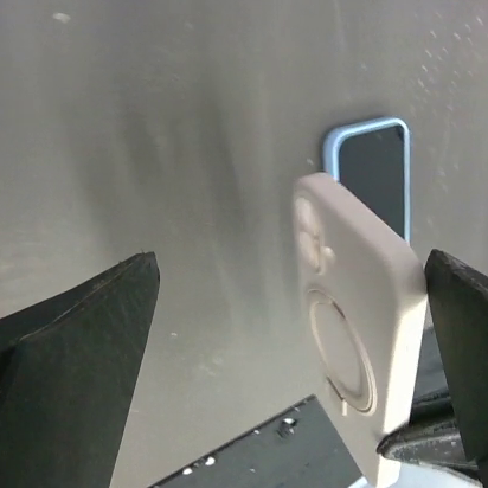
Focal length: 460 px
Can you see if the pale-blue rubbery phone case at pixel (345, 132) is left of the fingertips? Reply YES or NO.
NO
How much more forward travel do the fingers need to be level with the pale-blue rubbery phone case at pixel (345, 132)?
0.159m
